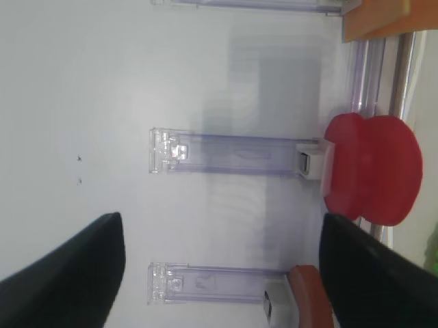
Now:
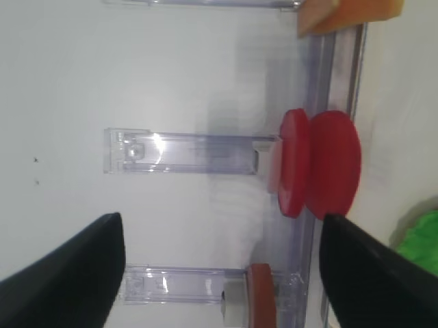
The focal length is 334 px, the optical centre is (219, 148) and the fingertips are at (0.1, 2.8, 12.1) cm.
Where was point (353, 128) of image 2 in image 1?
[412, 134]
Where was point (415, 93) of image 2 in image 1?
out of view
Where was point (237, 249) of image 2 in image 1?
[278, 250]
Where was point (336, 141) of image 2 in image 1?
[395, 146]
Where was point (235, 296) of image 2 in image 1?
[279, 296]
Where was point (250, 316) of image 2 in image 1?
[301, 317]
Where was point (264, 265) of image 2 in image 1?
[310, 267]
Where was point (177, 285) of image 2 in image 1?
[218, 285]
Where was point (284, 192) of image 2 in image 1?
[335, 196]
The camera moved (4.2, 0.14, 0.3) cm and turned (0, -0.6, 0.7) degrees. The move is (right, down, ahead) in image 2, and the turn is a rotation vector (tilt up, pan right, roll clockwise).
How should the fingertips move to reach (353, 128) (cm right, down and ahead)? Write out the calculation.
In image 1: (412, 134)
Lens distortion: small
With the camera's turn undone = (412, 134) rotated by (0, 0.6, -0.7) degrees = (417, 132)
Disparity in x = 417 - 353 = 64 px
Pixels from centre = 417 - 219 = 198 px
Depth = (focal length * move right - pixels from centre * move ahead) / disparity = (334 * 4.2 - 198 * 0.3) / 64 = (1402.8 - 59.4) / 64 = 1343.4 / 64 = 21.0 cm
Right of the camera = (x - centre x) * depth / focal length = (353 - 219) * 21.0 / 334 = 8.4 cm
Down from the camera = (y - centre y) * depth / focal length = (128 - 148) * 21.0 / 334 = -1.3 cm
Offset = (right, down, depth) - fingertips = (8.4, -1.3, 21.0) - (0.1, 2.8, 12.1) = (8.3, -4.1, 8.9) cm
Between the fingers? no
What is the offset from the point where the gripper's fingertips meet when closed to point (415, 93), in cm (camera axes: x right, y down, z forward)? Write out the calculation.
In image 1: out of view, so can't triangulate
Depth ≈ 28.2 cm
Right of the camera ≈ 16.3 cm
Down from the camera ≈ -4.6 cm
Offset = (right, down, depth) - fingertips = (16.3, -4.6, 28.2) - (0.1, 2.8, 12.1) = (16.2, -7.4, 16.1) cm
Between the fingers? no
